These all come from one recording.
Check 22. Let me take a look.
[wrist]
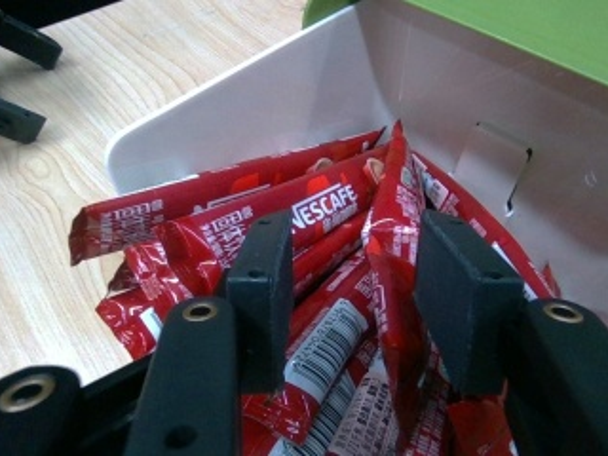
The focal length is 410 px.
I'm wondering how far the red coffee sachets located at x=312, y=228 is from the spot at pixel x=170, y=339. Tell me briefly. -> Around 8.0 centimeters.
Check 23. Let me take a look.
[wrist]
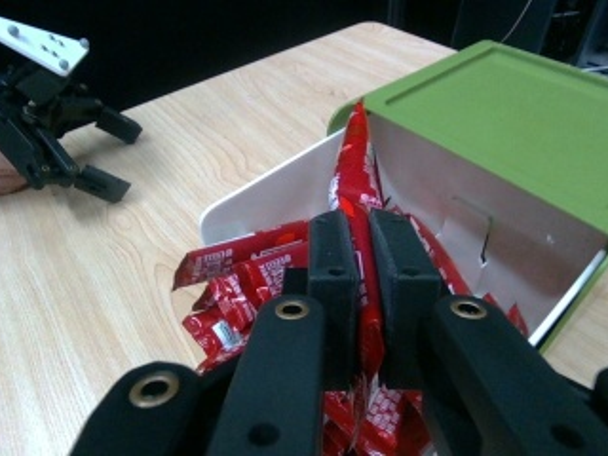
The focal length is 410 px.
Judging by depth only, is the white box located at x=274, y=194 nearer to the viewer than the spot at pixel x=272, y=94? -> yes
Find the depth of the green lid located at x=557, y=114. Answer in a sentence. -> That's 20.9 centimeters.
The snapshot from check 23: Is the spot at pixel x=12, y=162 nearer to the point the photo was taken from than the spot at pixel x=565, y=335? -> no
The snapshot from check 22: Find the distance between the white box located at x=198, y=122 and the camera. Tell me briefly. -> Depth: 13.7 centimeters.
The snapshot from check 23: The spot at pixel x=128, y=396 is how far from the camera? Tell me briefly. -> Depth: 5.7 centimeters.
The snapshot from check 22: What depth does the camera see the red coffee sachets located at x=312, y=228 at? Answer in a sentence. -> The depth is 13.8 centimeters.
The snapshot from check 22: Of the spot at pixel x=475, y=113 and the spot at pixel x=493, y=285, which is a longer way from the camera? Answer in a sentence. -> I'd go with the spot at pixel x=475, y=113.
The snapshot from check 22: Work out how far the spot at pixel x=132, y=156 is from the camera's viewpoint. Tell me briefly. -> 12.7 centimeters or so.
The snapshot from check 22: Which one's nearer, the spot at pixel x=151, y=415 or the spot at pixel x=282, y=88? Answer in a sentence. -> The closer one is the spot at pixel x=151, y=415.
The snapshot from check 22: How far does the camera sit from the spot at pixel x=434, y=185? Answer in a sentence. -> The spot at pixel x=434, y=185 sits about 16.7 centimeters away.
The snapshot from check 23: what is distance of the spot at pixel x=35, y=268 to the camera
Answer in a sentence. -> Its depth is about 32.8 centimeters.
